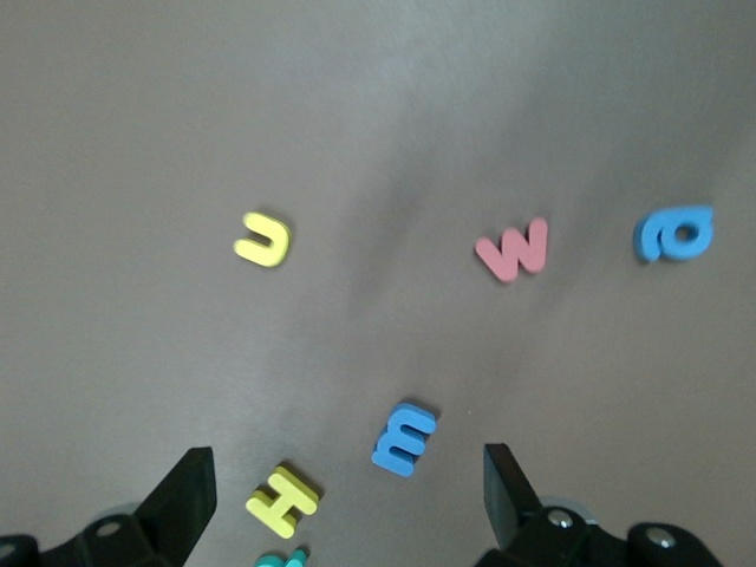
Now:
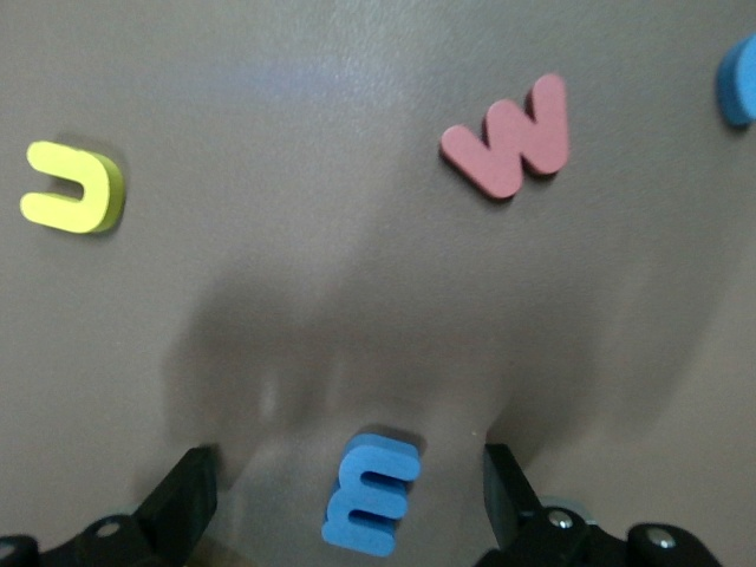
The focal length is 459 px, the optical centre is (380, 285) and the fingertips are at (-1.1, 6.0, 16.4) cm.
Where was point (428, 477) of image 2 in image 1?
[439, 434]
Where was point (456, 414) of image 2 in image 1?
[461, 398]
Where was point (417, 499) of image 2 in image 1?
[430, 446]
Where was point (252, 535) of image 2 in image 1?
[326, 452]
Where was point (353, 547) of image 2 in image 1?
[389, 468]
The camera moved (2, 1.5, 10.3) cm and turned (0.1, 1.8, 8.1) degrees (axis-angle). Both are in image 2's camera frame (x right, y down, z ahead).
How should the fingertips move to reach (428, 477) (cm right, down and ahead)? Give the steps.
Match in image 1: (439, 434)
Lens distortion: small
Without the rotation = (439, 434) rotated by (-0.1, -1.8, -8.1) degrees = (445, 425)
Shift in y = 425 - 477 = -52 px
Pixels from centre = 425 - 285 = 140 px
Depth = (focal length × move down - pixels from centre × move ahead) / shift = (459 × 1.5 - 140 × 10.3) / (-52) = (688.5 - 1442) / (-52) = -753.5 / (-52) = 14.5 cm
Right of the camera = (x - centre x) × depth / focal length = (428 - 380) × 14.5 / 459 = 1.5 cm
Down from the camera = (y - centre y) × depth / focal length = (477 - 285) × 14.5 / 459 = 6.1 cm
From the fingertips = (right, down, depth) - fingertips = (1.5, 6.1, 14.5) - (-1.1, 6.0, 16.4) = (2.6, 0.1, -1.9) cm
Between the fingers? maybe
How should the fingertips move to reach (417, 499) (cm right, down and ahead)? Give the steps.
Match in image 1: (430, 446)
Lens distortion: small
Without the rotation = (430, 446) rotated by (-0.1, -1.8, -8.1) degrees = (438, 439)
Shift in y = 439 - 499 = -60 px
Pixels from centre = 439 - 285 = 154 px
Depth = (focal length × move down - pixels from centre × move ahead) / shift = (459 × 1.5 - 154 × 10.3) / (-60) = (688.5 - 1586.2) / (-60) = -897.7 / (-60) = 15.0 cm
Right of the camera = (x - centre x) × depth / focal length = (417 - 380) × 15.0 / 459 = 1.2 cm
Down from the camera = (y - centre y) × depth / focal length = (499 - 285) × 15.0 / 459 = 7.0 cm
From the fingertips = (right, down, depth) - fingertips = (1.2, 7.0, 15.0) - (-1.1, 6.0, 16.4) = (2.3, 1.0, -1.4) cm
Between the fingers? maybe
